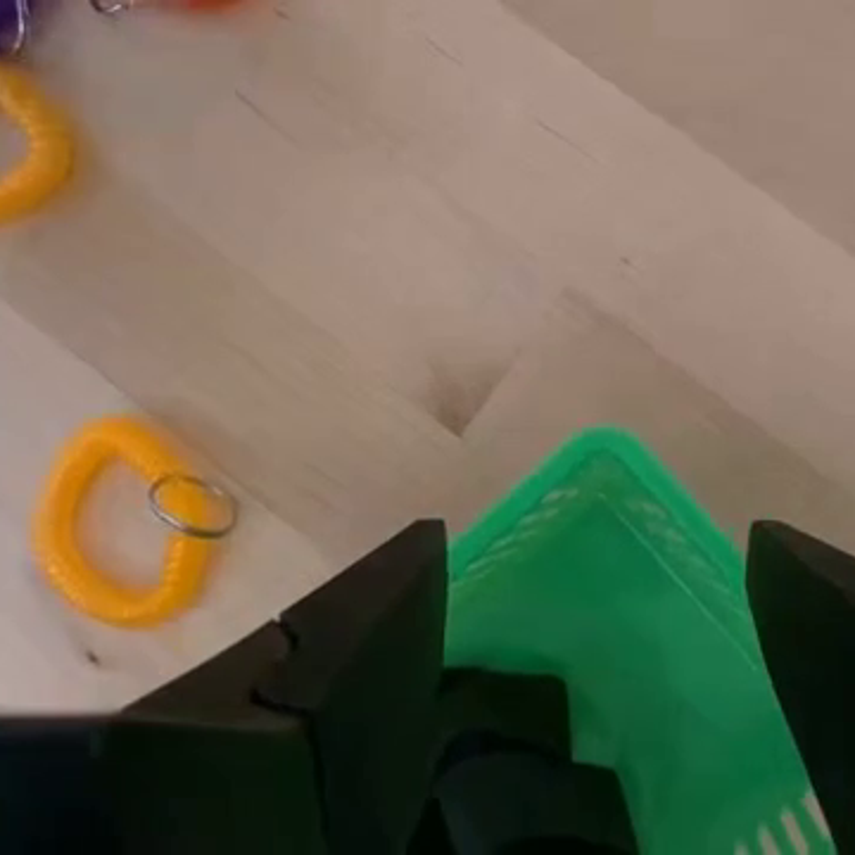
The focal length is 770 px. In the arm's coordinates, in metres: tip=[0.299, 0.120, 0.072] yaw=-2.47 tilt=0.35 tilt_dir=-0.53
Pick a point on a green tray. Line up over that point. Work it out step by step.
Green tray: pixel (594, 566)
Where the gripper would land: (624, 488)
Error right in the image ≈ -0.007 m
Error up in the image ≈ -0.020 m
Image right, in the arm's axes = (cos(yaw), sin(yaw)) = (cos(-2.47), sin(-2.47)) = (-0.783, -0.622)
Image up, in the arm's axes = (-sin(yaw), cos(yaw)) = (0.622, -0.783)
Move = error right × image right + error up × image up = -0.007 × (-0.783, -0.622) + (-0.020) × (0.622, -0.783) = (-0.007, 0.020) m
New position = tip + move = (0.299, 0.120) + (-0.007, 0.020) = (0.292, 0.140) m
Length of the move = √((-0.007)² + 0.020²) = 0.021 m
Lined up before the move (within 0.02 m)? 0.021 ≥ 0.02, so no
